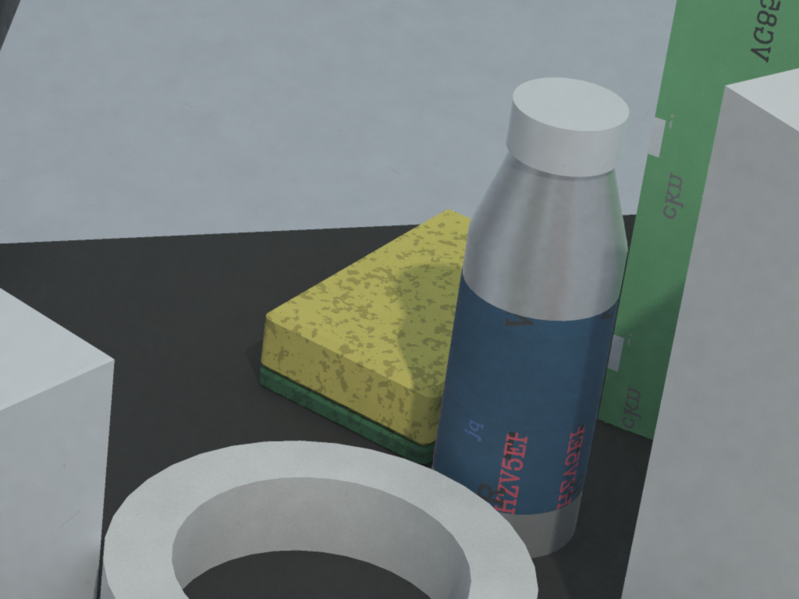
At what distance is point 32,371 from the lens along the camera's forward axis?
61.5 centimetres

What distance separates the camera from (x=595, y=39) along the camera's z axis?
2.651 meters

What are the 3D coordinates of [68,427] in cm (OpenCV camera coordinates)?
(-7.9, 3.0, 62.3)

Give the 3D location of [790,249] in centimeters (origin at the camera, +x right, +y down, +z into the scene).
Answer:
(8.7, -1.1, 58.1)

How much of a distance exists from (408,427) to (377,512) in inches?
2.06

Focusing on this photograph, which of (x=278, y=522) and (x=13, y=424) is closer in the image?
(x=13, y=424)

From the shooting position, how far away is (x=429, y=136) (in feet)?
7.938

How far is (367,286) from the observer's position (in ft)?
2.553

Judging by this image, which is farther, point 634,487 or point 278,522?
point 634,487

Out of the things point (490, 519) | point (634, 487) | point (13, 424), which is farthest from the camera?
point (634, 487)

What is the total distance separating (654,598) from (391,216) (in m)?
1.637

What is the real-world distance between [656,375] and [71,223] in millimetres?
1484

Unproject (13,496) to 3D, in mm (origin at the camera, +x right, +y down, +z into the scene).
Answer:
(-91, 47, 618)

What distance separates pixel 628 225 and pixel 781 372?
0.296 m

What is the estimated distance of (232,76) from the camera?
8.126ft

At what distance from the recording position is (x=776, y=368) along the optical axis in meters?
0.593

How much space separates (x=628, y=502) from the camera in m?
0.742

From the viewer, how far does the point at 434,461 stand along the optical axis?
71.8 centimetres

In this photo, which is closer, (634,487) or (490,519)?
(490,519)

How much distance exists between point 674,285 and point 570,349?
2.99 inches

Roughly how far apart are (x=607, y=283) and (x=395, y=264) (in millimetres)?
129

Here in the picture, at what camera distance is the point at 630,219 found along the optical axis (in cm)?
88.9

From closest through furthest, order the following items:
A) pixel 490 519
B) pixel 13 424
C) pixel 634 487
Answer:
pixel 13 424 < pixel 490 519 < pixel 634 487
